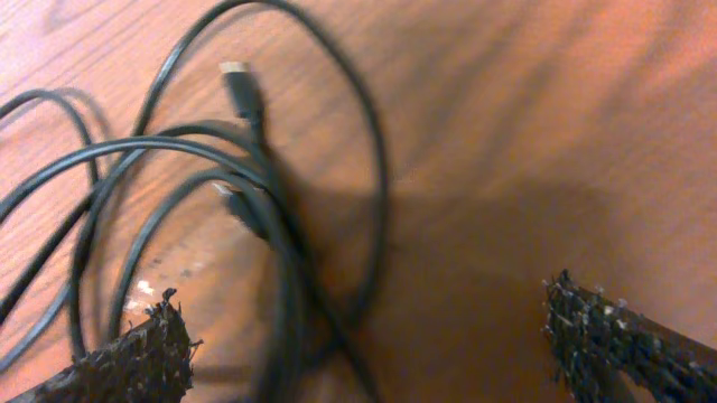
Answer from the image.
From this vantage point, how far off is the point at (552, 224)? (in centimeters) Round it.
About 11 centimetres

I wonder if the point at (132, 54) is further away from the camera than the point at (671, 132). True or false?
True

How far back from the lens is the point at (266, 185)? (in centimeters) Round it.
About 13 centimetres

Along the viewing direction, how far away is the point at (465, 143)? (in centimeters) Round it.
About 12 centimetres

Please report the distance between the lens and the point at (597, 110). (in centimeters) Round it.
About 11 centimetres

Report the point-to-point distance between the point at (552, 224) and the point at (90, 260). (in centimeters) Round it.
About 19 centimetres

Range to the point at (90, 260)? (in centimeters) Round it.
About 16 centimetres

